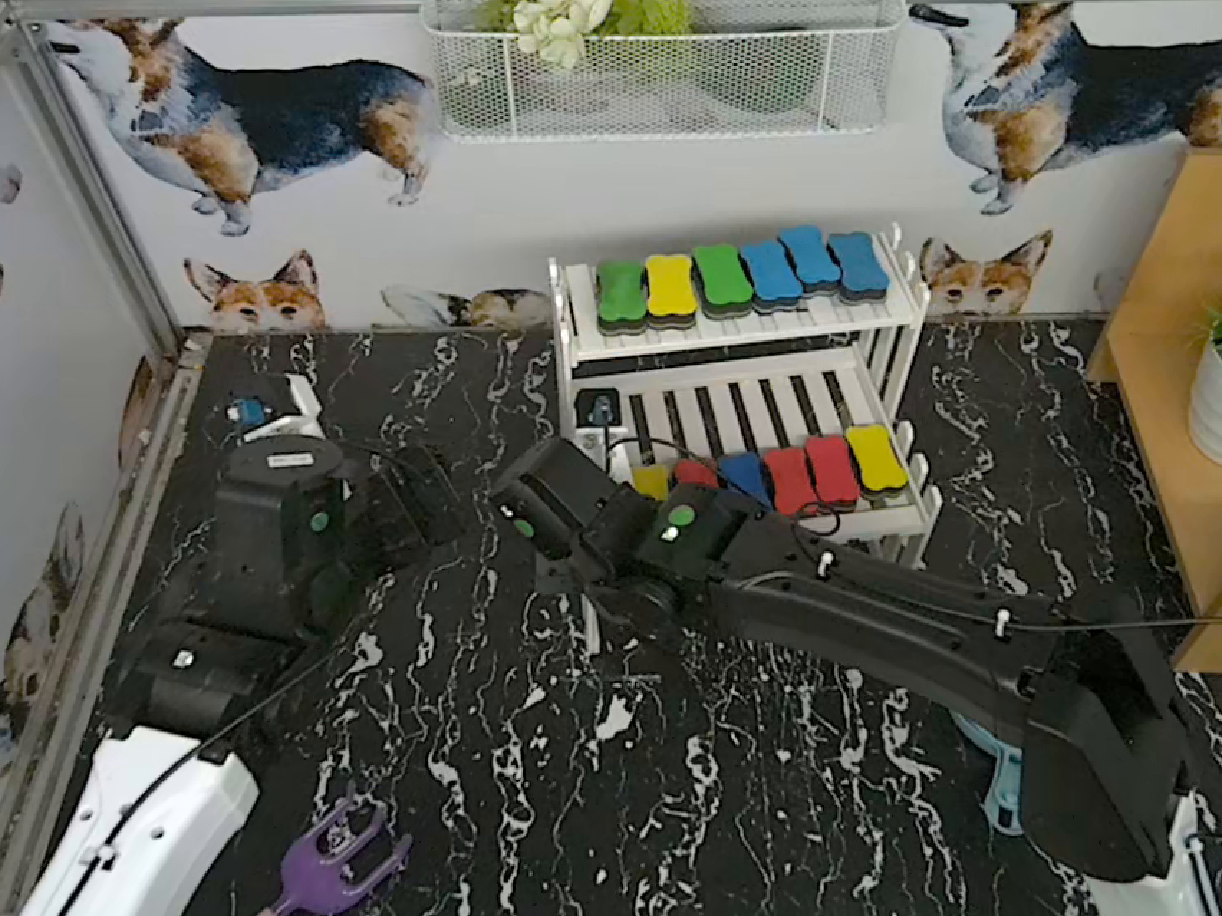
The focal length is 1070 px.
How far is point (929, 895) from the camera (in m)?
0.845
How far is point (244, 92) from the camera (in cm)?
103.8
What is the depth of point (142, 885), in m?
0.452
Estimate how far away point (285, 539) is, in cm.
53.8
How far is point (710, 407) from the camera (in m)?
0.997
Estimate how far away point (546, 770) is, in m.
0.909
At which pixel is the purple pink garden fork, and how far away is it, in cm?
(318, 877), 85.2 cm
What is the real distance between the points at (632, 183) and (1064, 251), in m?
0.505
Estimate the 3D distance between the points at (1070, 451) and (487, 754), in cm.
67.4
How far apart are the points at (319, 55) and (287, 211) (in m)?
0.197
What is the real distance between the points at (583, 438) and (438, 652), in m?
0.320
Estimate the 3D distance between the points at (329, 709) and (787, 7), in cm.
74.0
